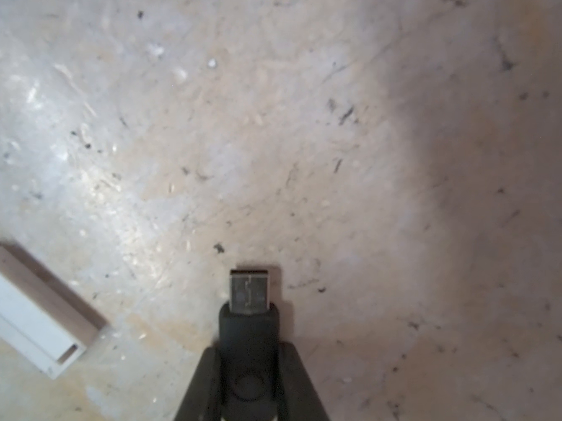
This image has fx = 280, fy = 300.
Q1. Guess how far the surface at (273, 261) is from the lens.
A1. I'd estimate 8.9 cm.

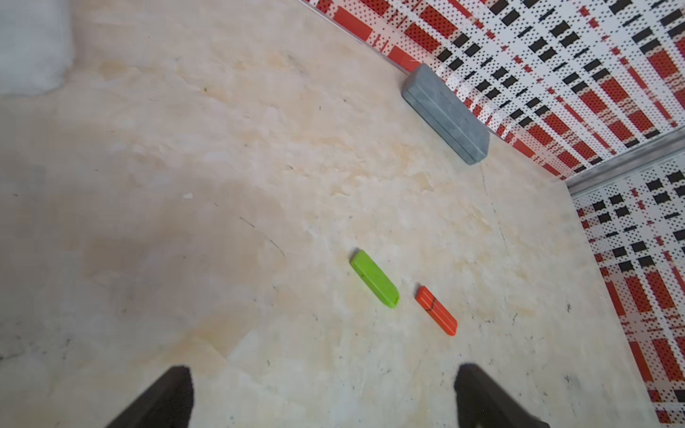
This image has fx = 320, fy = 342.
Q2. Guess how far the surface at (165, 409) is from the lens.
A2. I'd estimate 8.1 cm.

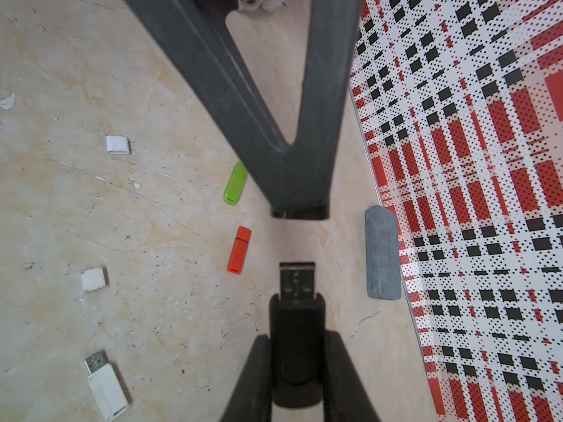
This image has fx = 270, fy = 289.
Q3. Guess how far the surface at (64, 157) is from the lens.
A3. I'd estimate 26.4 cm.

